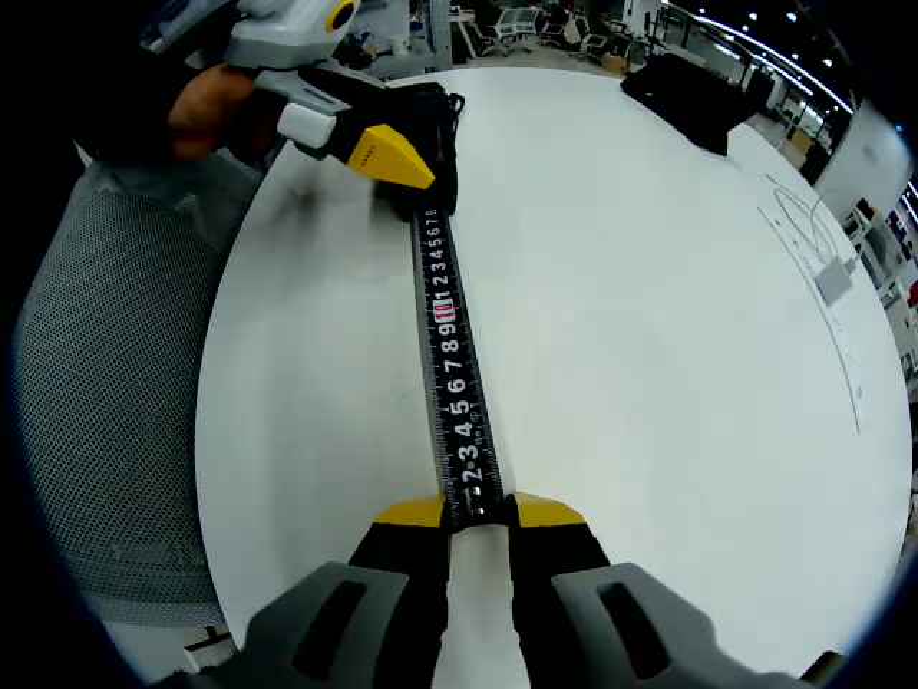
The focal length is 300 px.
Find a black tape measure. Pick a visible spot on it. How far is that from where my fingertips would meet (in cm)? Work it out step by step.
Where the fingertips would meet: at (479, 492), depth ≈ 12.5 cm
Black tape measure: at (456, 409), depth ≈ 13.0 cm
Ahead = object depth - fingertip depth = 13.0 - 12.5 = 0.5 cm
Right of the fingertips ≈ -1.0 cm
Down from the fingertips ≈ -3.7 cm
Straight-line distance = √(ahead² + right² + down²) = √(0.5² + (-1.0)² + (-3.7)²) = 3.9 cm
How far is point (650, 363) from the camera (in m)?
0.148
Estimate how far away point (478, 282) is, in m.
0.171
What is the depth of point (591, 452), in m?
0.132
